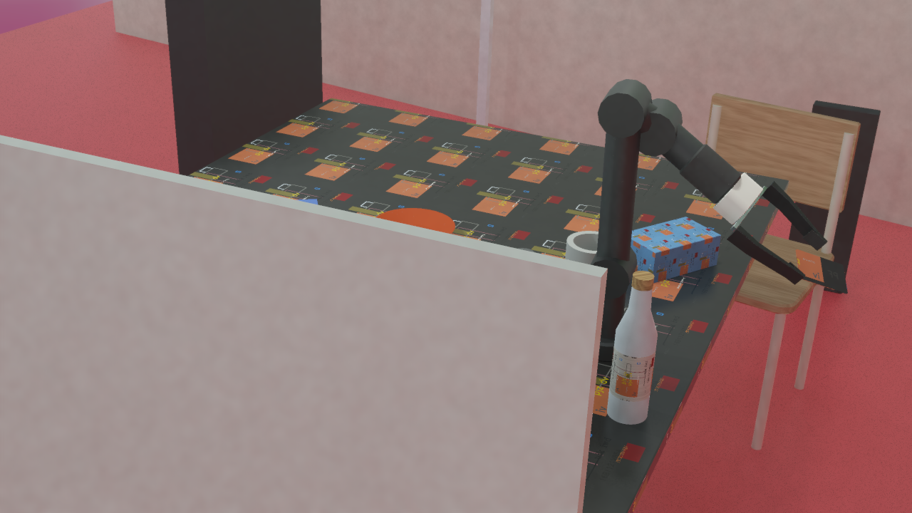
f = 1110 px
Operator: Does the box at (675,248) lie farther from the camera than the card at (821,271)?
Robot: Yes
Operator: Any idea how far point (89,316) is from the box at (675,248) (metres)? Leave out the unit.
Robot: 1.1
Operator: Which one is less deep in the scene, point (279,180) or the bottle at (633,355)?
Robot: bottle at (633,355)
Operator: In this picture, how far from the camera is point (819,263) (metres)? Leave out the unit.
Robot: 1.7
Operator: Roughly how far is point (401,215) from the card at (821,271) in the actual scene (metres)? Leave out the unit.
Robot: 0.9
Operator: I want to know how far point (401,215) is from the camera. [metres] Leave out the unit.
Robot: 2.2
